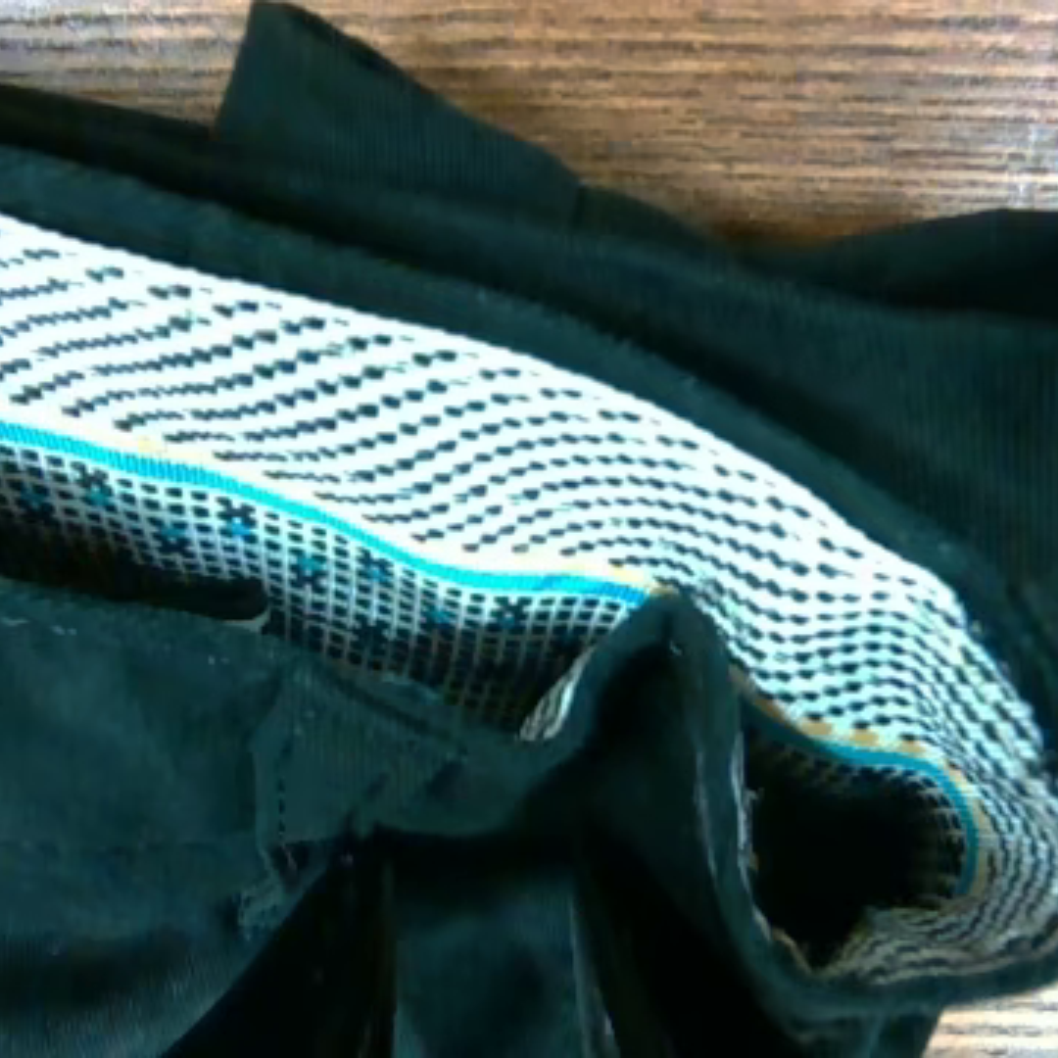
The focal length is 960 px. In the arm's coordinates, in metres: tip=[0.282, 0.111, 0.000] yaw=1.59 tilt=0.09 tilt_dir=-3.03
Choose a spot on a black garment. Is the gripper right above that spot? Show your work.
Black garment: at (974, 368)
Where the gripper would land: (503, 863)
Offset right in the image ≈ 0.040 m
Offset up in the image ≈ 0.050 m
Image right, in the arm's axes = (cos(yaw), sin(yaw)) = (cos(1.59), sin(1.59)) = (-0.019, 1.000)
Image up, in the arm's axes = (-sin(yaw), cos(yaw)) = (-1.000, -0.019)
Move = offset right × image right + offset up × image up = 0.040 × (-0.019, 1.000) + 0.050 × (-1.000, -0.019) = (-0.051, 0.039) m
Goal = tip + move = (0.282, 0.111) + (-0.051, 0.039) = (0.231, 0.150) m
Distance to move = √((-0.051)² + 0.039²) = 0.064 m
Lined up (within 0.02 m)? 0.064 ≥ 0.02, so no
